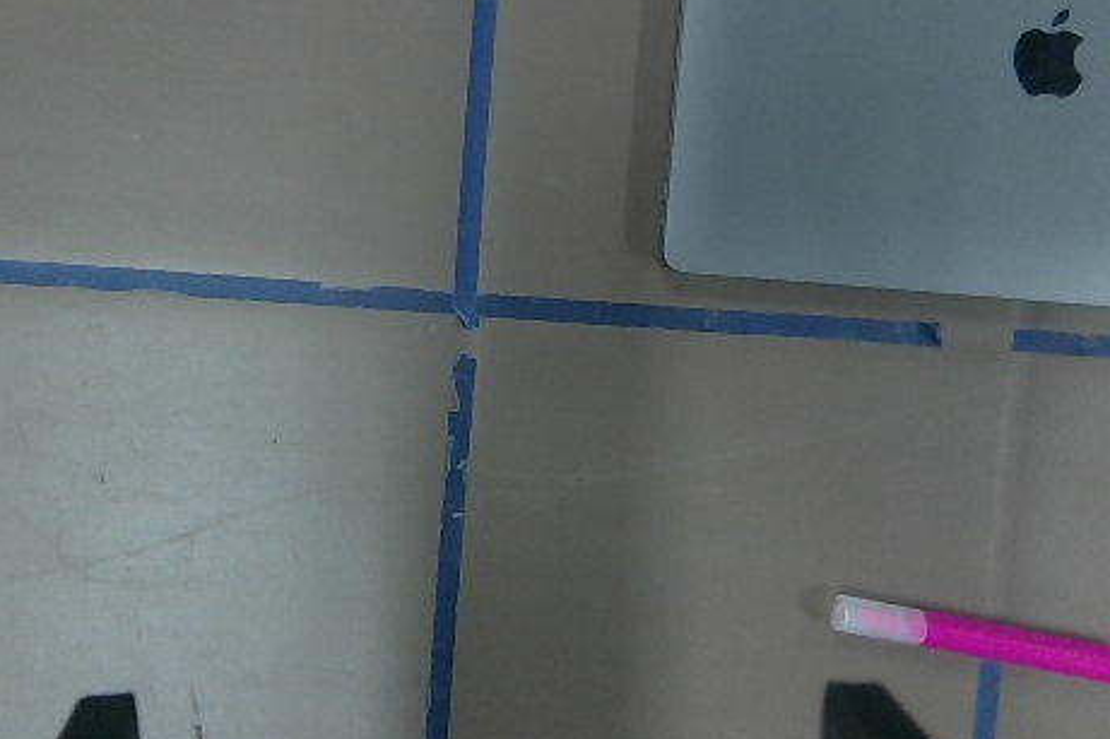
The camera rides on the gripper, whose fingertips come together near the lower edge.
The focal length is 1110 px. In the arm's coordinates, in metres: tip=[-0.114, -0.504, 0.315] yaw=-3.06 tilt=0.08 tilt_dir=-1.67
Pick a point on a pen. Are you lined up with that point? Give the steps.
Pen: pixel (983, 636)
Going straight down, the gripper lands at: (406, 423)
Gap right in the image ≈ 0.246 m
Gap up in the image ≈ -0.092 m
Image right, in the arm's axes = (cos(yaw), sin(yaw)) = (cos(-3.06), sin(-3.06)) = (-0.997, -0.082)
Image up, in the arm's axes = (-sin(yaw), cos(yaw)) = (0.082, -0.997)
Move = gap right × image right + gap up × image up = 0.246 × (-0.997, -0.082) + (-0.092) × (0.082, -0.997) = (-0.253, 0.072) m
Target = tip + move = (-0.114, -0.504) + (-0.253, 0.072) = (-0.367, -0.432) m
Distance to move = √((-0.253)² + 0.072²) = 0.263 m
Lined up (within 0.02 m)? 0.263 ≥ 0.02, so no
